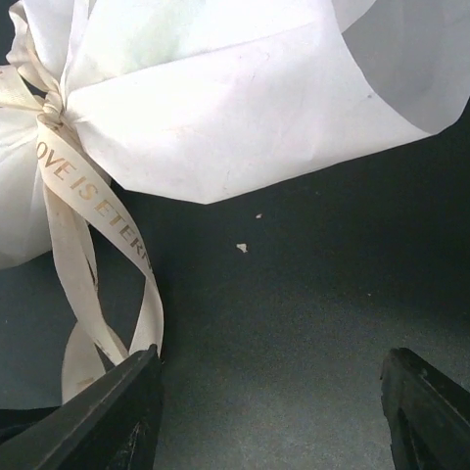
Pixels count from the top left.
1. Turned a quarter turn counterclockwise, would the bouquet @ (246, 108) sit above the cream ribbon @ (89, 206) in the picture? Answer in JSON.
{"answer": "yes"}
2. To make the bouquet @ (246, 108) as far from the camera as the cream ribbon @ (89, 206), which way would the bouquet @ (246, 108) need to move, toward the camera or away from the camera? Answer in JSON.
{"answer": "away from the camera"}
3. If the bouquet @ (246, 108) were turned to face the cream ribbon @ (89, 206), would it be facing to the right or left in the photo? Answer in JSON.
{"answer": "left"}
